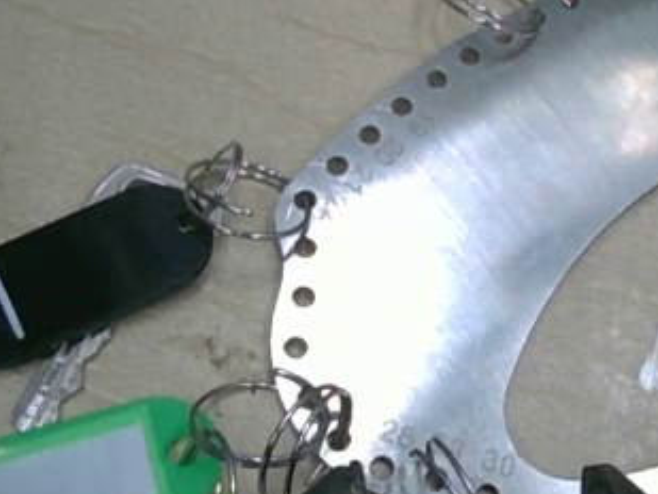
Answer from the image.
Q: Give the depth of pixel (405, 103) relative to the camera.
(1) 8.9 cm
(2) 19.1 cm
A: 2
Q: At what distance from the camera does pixel (73, 139) appear?
(1) 18.5 cm
(2) 9.1 cm
A: 1
Q: Now find how far pixel (33, 241) is from pixel (54, 169).
A: 1.7 cm
Q: How far back from the lens is pixel (92, 43)?
(1) 19.4 cm
(2) 37.7 cm
A: 1
Q: Estimate the camera's range to pixel (646, 211).
(1) 18.7 cm
(2) 11.1 cm
A: 1
Q: please estimate depth for pixel (33, 241)
(1) 17.2 cm
(2) 8.5 cm
A: 1
Q: Let me know the depth of pixel (54, 169).
(1) 26.0 cm
(2) 12.8 cm
(3) 37.0 cm
(4) 18.3 cm
A: 4
Q: What's the camera depth reading for pixel (130, 213)?
(1) 17.5 cm
(2) 25.7 cm
(3) 37.8 cm
(4) 55.6 cm
A: 1
